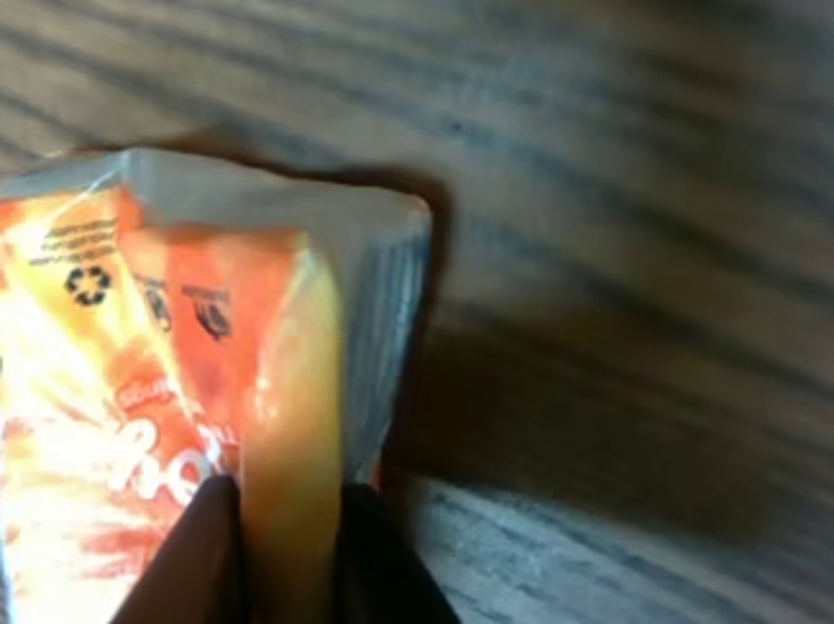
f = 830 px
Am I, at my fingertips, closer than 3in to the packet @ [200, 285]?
Yes.
